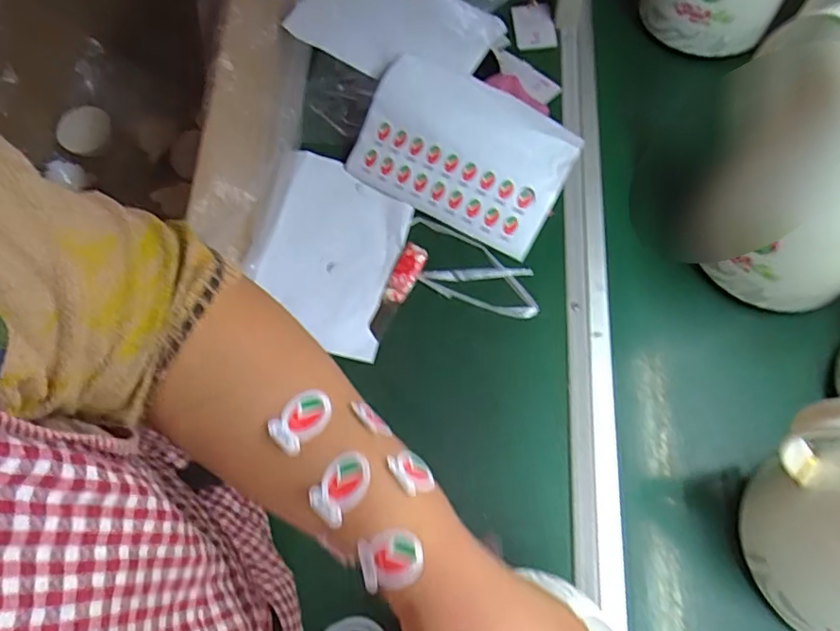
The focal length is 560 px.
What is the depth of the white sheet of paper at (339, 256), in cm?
60.5
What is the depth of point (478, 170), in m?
0.593
